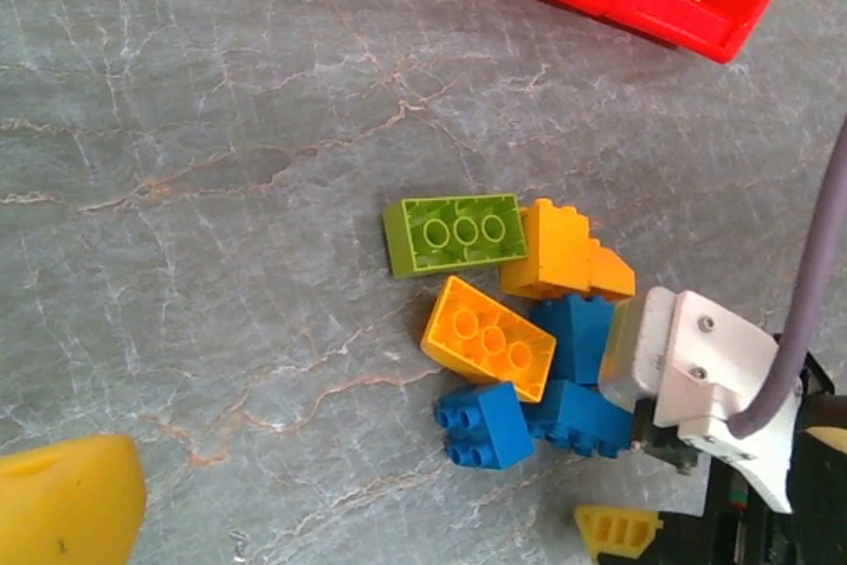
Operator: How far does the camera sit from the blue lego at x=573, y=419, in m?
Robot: It's roughly 0.294 m from the lens.
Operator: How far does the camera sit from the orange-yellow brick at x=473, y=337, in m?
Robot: It's roughly 0.292 m from the lens.
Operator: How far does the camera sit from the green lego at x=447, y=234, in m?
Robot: It's roughly 0.293 m from the lens.
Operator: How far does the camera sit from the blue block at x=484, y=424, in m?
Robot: It's roughly 0.270 m from the lens.
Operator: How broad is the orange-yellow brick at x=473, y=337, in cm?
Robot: roughly 3.5 cm
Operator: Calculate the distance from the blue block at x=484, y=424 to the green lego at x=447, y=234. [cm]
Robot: About 8.2 cm, straight-line.
